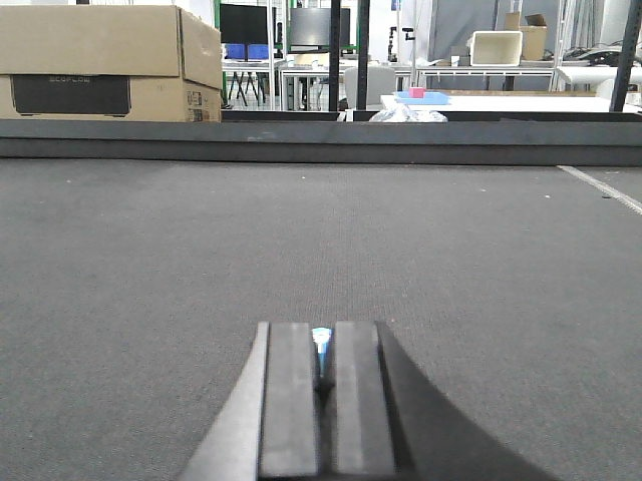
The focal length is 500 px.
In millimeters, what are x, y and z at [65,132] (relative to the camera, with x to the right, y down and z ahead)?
(-492, -177, 970)

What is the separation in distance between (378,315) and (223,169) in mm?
559

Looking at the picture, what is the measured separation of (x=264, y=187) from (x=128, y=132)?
33.5 cm

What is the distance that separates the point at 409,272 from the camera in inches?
20.66

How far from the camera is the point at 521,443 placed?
0.305 meters

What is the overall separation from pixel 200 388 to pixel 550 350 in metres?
0.270

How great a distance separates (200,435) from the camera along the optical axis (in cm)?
31.0

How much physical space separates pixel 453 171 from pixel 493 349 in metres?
0.552

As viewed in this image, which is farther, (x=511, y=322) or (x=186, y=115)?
(x=186, y=115)

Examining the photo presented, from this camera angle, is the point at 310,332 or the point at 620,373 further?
the point at 620,373

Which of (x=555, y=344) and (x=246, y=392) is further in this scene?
(x=555, y=344)

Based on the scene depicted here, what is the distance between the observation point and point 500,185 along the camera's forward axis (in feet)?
2.710

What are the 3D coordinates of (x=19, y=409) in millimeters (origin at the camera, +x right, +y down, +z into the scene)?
(-199, 123, 331)

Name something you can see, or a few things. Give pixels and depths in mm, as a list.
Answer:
- belt (321,230): 636 mm

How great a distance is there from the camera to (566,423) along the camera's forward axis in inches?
12.58

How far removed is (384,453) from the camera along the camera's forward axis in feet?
0.259

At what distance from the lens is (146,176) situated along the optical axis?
2.871 feet

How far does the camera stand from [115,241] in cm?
60.5
